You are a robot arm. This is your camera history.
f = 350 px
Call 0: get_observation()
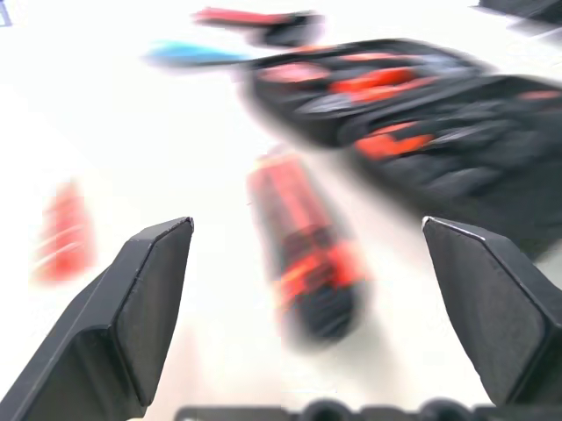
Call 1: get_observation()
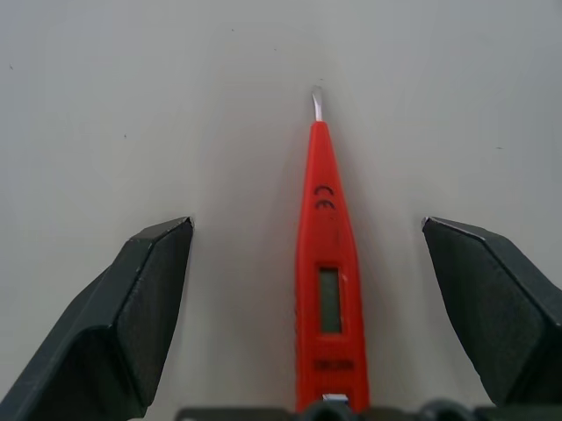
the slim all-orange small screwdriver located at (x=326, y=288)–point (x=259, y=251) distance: 25 millimeters.
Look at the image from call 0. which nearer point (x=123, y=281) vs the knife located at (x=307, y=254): Point (x=123, y=281).
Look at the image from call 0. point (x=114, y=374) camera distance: 64 millimeters.
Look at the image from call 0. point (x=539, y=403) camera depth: 61 millimeters.
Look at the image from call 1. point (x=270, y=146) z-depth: 119 millimeters.
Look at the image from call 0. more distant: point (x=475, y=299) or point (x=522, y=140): Point (x=522, y=140).
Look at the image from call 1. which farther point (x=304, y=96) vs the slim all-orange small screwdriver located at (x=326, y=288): Point (x=304, y=96).
